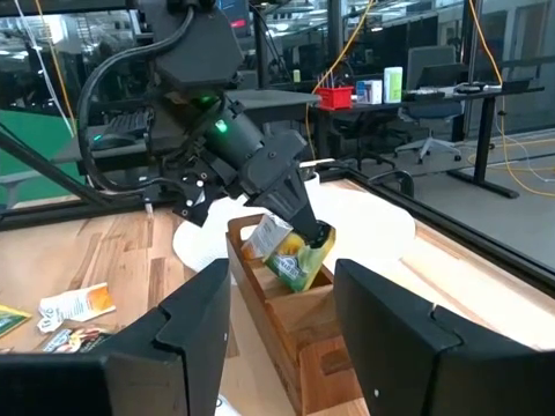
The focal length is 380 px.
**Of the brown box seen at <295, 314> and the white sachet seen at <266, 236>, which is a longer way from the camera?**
The white sachet

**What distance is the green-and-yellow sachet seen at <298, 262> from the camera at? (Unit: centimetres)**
37.0 cm

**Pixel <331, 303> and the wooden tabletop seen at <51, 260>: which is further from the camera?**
The wooden tabletop seen at <51, 260>

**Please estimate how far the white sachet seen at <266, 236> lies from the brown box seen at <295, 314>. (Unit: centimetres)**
11.7 cm

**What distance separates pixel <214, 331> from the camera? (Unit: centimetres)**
7.8 cm

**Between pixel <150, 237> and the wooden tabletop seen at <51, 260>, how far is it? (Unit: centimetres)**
14.9 cm

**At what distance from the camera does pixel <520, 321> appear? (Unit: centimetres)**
36.1 cm

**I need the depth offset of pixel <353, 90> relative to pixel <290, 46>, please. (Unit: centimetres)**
-102.0 cm

